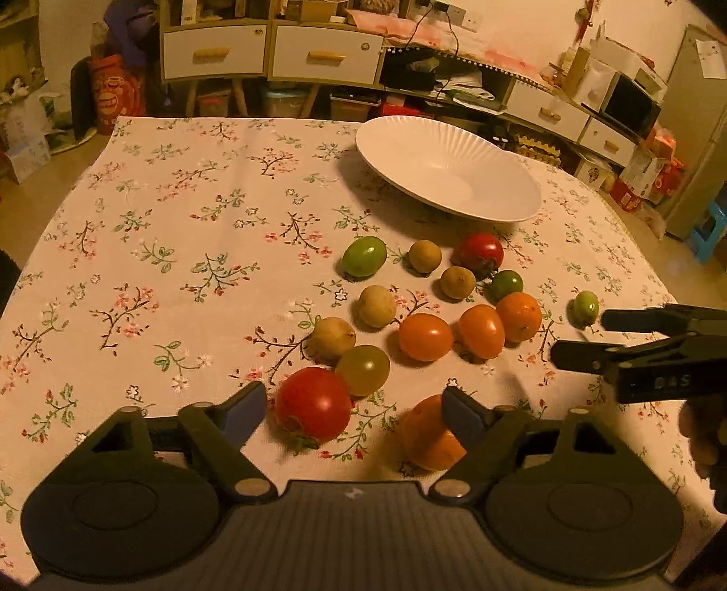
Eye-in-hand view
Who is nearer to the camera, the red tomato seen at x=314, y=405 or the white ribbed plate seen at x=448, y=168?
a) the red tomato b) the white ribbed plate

a

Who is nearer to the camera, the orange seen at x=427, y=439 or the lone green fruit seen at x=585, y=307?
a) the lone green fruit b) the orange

b

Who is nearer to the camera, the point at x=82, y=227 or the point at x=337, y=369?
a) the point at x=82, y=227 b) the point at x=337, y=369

b

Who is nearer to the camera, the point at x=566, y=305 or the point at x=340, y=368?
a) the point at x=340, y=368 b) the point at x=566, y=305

a

